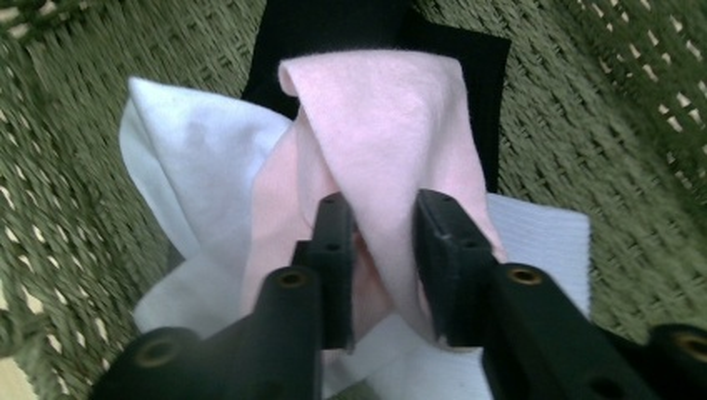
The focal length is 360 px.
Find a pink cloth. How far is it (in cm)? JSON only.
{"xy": [376, 144], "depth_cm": 9.8}
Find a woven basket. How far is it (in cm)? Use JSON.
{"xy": [604, 139], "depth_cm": 16.9}
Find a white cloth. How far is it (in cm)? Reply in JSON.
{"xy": [199, 137], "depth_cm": 14.3}
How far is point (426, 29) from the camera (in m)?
0.17
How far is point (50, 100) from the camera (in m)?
0.18
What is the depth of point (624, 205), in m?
0.17
